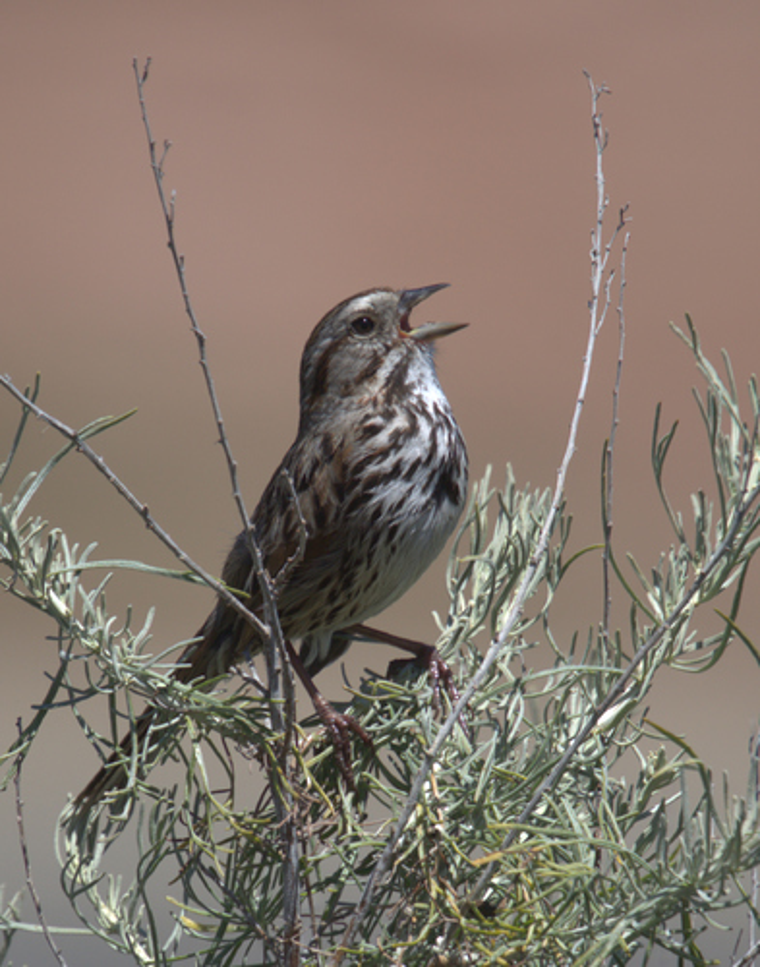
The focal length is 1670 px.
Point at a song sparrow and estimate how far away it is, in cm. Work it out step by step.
Location: (343, 503)
Endpoints: (87, 805), (443, 287)
Apparent span = √((443 - 87)² + (805 - 287)²) = 629 px
Physical span ≈ 14.2 cm
Distance = focal length · physical span / apparent span = 1670 · 14.2 / 629 = 37.7 cm
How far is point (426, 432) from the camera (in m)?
0.386
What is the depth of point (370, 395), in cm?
40.3
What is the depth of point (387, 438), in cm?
38.6
